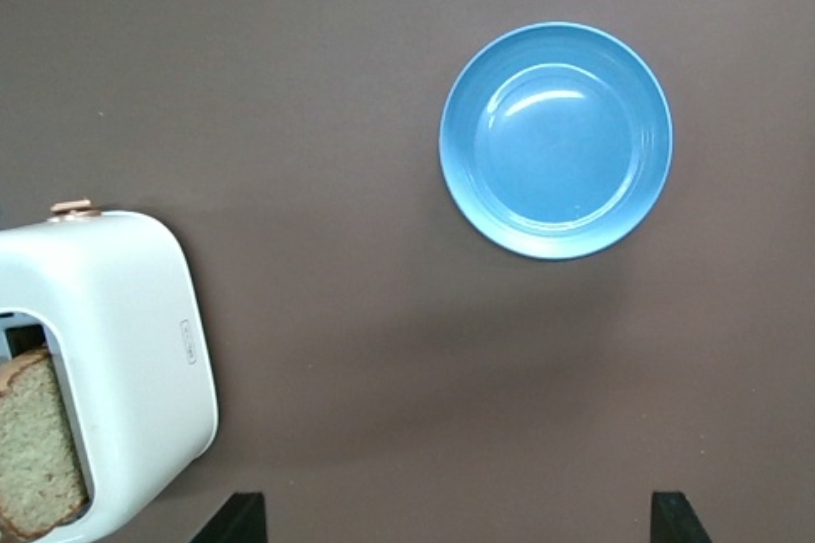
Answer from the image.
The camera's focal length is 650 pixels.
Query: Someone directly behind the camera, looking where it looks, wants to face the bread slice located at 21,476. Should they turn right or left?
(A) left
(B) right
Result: (A)
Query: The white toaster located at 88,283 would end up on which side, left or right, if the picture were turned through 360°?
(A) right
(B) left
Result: (B)
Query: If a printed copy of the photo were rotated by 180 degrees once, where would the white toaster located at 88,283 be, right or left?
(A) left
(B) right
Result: (B)
